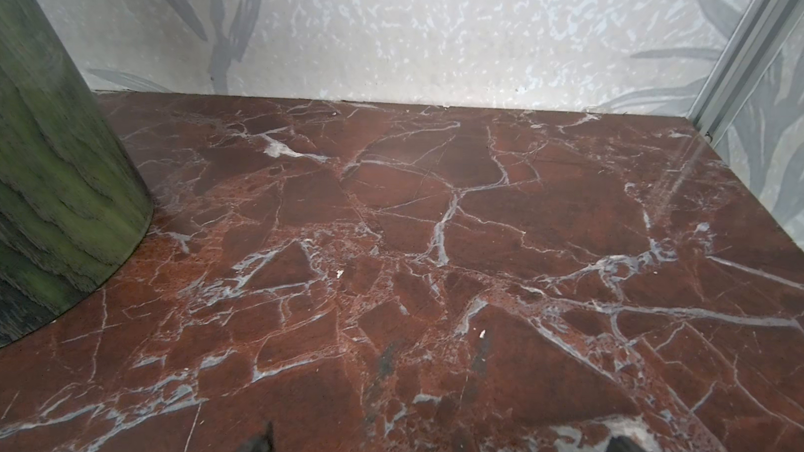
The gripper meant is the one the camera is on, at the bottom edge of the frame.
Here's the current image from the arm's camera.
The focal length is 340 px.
To line the gripper up with the wavy green bin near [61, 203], it should move 206 mm to the left and 29 mm up.
The camera sees the wavy green bin at a depth of 187 mm.
